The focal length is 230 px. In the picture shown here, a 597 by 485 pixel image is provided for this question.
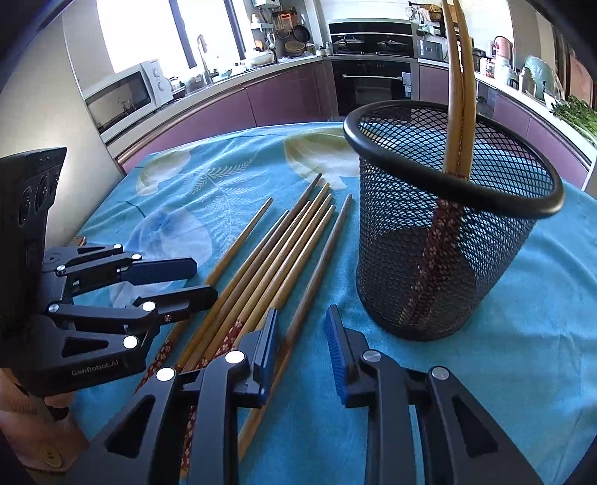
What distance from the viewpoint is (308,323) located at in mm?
128

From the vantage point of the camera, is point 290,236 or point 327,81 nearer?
point 290,236

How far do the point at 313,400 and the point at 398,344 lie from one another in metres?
0.054

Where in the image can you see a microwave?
[123, 97]

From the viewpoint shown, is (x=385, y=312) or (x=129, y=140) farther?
(x=129, y=140)

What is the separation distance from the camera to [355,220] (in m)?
0.172

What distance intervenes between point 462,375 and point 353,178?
0.187 m

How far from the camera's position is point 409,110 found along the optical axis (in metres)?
0.087

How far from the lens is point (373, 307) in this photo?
0.389ft

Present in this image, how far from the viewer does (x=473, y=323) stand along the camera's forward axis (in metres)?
0.104

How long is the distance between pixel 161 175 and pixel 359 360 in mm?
393

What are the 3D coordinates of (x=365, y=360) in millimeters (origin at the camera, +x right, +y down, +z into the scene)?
(23, 36, 72)

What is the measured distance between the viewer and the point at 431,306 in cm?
8.4

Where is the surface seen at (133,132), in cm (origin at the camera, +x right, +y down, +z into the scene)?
(-49.2, -37.1, 46.3)

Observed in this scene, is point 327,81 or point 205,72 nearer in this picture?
point 205,72

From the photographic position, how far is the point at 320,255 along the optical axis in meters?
0.154

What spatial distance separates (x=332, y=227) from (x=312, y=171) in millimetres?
86

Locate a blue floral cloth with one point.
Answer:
(522, 354)

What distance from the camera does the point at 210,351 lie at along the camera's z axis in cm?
12.2

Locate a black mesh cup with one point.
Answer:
(448,243)
